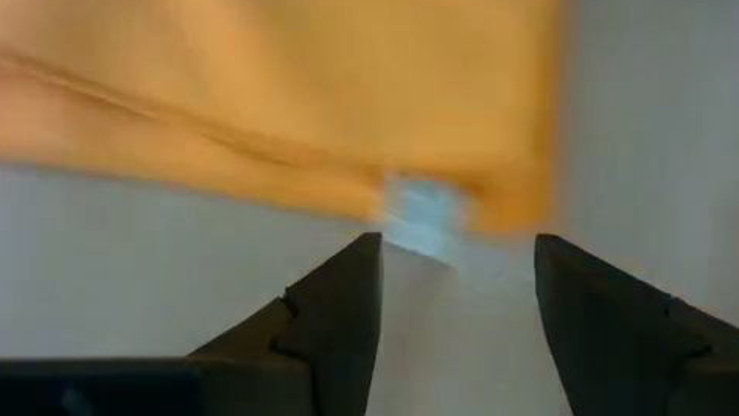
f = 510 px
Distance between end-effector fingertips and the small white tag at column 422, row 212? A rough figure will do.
2 in in a straight line.
